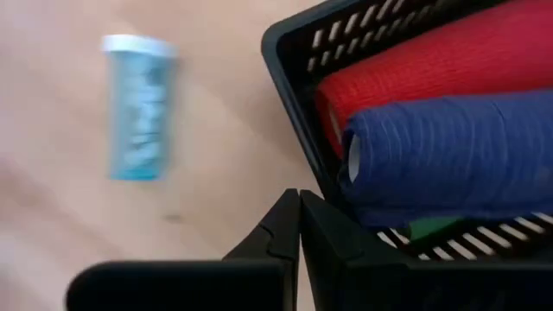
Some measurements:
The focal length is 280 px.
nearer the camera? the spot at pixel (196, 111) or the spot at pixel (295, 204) spot at pixel (295, 204)
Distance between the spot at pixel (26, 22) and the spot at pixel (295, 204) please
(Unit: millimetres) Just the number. 166
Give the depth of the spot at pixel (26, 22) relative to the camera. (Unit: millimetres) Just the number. 143
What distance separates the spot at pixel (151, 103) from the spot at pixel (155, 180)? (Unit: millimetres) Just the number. 40
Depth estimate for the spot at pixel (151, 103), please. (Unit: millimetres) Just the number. 142
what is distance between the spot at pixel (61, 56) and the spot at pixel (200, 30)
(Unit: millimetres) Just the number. 73
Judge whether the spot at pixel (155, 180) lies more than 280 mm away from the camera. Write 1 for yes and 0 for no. 0
